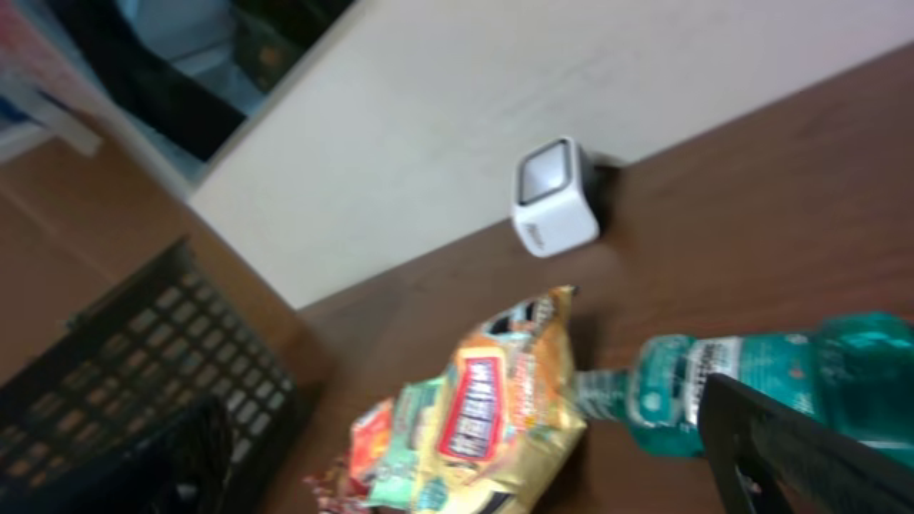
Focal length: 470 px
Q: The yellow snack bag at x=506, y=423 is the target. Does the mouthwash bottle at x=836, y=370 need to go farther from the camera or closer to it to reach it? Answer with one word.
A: Farther
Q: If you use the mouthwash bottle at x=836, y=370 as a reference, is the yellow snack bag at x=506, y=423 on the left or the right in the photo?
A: Left
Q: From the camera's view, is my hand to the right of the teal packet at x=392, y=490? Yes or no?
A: Yes
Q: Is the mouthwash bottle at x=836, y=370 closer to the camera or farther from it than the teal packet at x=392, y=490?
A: Closer
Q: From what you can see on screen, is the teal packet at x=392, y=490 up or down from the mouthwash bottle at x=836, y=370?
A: Down
